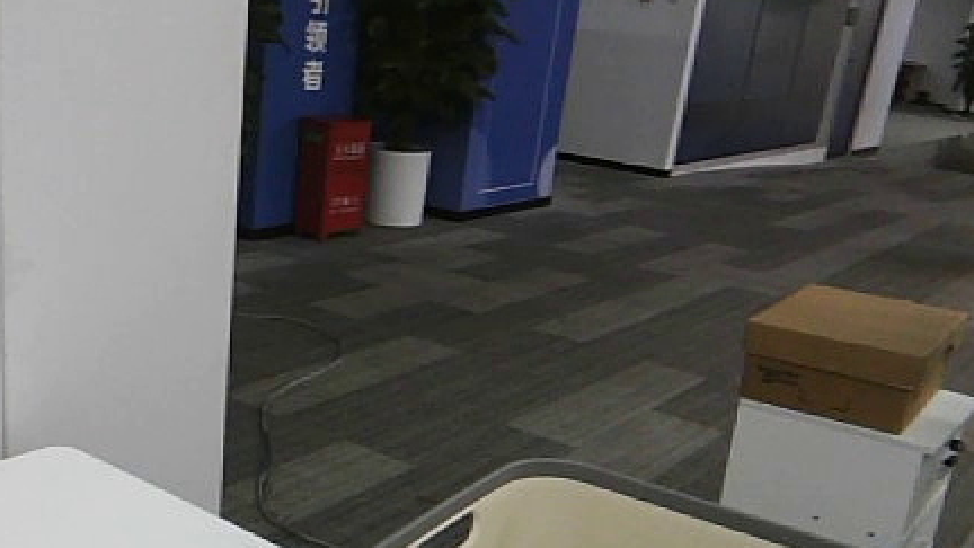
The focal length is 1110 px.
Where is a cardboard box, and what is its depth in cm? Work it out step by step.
Pixel: (855, 350)
Edge pixels: (747, 331), (943, 376)
Size in the image = √((943 − 747)² + (376 − 331)²) = 201 px
True size ≈ 35.1 cm
Distance from the camera = focal length × true size / size in the image = 1110 × 35.1 / 201 = 193.8 cm
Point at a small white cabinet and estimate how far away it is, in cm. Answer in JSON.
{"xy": [837, 474], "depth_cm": 203.2}
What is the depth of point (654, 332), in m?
4.40
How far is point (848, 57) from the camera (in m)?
7.64
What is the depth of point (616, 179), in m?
7.60
